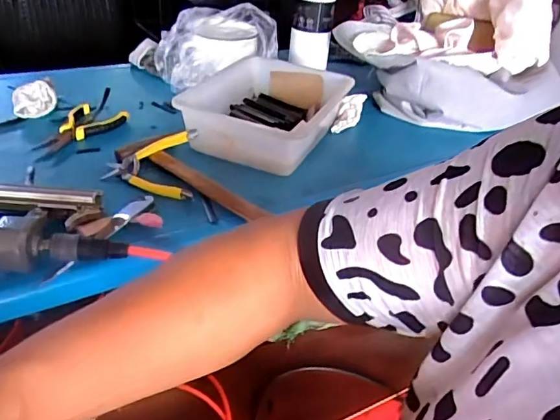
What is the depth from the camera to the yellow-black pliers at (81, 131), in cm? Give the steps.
Opposite edges: (35, 160), (128, 117)
Physical size across the line of sight ≈ 15.1 cm
Apparent size = √((128 − 35)² + (160 − 117)²) = 102 px
Focal length ≈ 490 px
Distance = focal length × physical size / apparent size = 490 × 15.1 / 102 = 72.5 cm
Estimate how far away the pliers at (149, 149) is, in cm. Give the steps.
Opposite edges: (101, 178), (196, 131)
Physical size across the line of sight ≈ 14.1 cm
Apparent size = √((196 − 101)² + (178 − 131)²) = 106 px
Distance = focal length × physical size / apparent size = 490 × 14.1 / 106 = 65.2 cm
